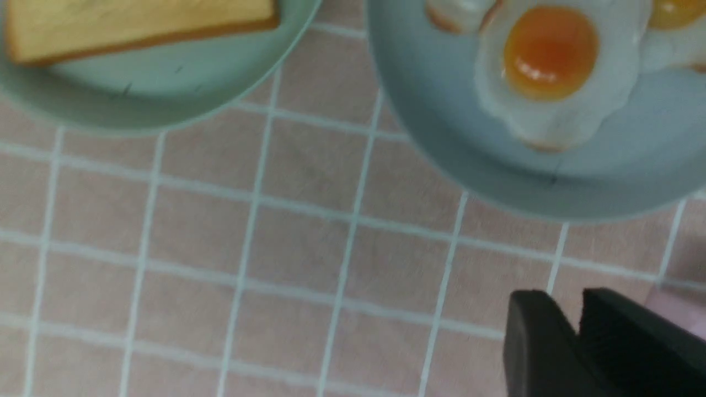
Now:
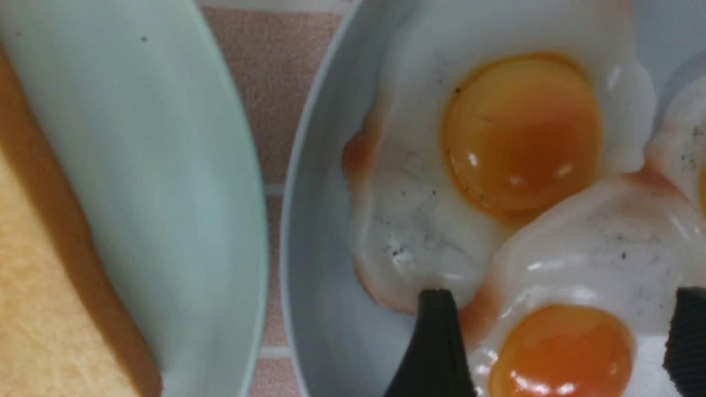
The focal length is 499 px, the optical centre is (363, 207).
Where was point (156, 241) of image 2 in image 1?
out of view
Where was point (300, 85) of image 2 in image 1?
out of view
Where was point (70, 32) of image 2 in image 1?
out of view
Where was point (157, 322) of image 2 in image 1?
out of view
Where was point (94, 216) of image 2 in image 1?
out of view
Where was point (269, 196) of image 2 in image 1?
out of view
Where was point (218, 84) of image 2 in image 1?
out of view
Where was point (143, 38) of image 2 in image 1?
out of view
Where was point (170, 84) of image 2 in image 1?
out of view
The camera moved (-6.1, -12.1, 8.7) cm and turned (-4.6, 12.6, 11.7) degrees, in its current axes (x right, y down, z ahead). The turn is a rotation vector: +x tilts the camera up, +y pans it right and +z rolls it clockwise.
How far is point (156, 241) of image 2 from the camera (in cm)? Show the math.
In image 1: out of view, so can't triangulate
Depth by eye ≈ 11.1 cm
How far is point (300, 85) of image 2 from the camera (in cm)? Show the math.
In image 1: out of view, so can't triangulate
Depth by eye ≈ 11.4 cm
